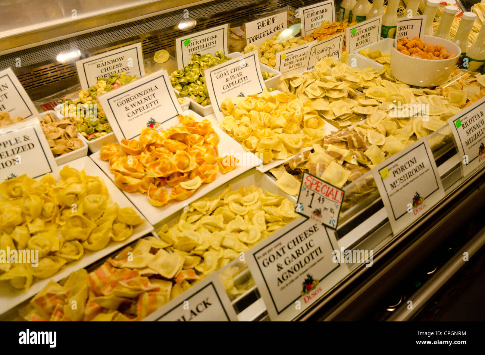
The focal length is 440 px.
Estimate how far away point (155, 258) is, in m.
0.730
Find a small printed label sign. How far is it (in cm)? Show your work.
Pixel: (294, 267)
Edges: (268, 312), (321, 225)
Apparent span = √((321 - 268)² + (312 - 225)²) = 102 px
True span ≈ 16.2 cm
Distance = focal length × true span / apparent span = 440 × 16.2 / 102 = 69.9 cm
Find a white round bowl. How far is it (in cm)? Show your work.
Pixel: (424, 66)
Edges: (391, 72), (459, 56)
Apparent span = √((459 - 391)² + (72 - 56)²) = 70 px
True span ≈ 17.6 cm
Distance = focal length × true span / apparent span = 440 × 17.6 / 70 = 110.6 cm
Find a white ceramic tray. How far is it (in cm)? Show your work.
Pixel: (203, 189)
Edges: (129, 198), (252, 153)
Apparent span = √((252 - 129)² + (198 - 153)²) = 131 px
True span ≈ 26.5 cm
Distance = focal length × true span / apparent span = 440 × 26.5 / 131 = 89.0 cm
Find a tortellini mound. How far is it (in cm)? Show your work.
Pixel: (168, 161)
Edges: (112, 171), (238, 159)
Apparent span = √((238 - 112)² + (171 - 159)²) = 127 px
True span ≈ 26.0 cm
Distance = focal length × true span / apparent span = 440 × 26.0 / 127 = 90.1 cm
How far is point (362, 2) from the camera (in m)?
1.375
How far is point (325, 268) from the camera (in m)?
0.739
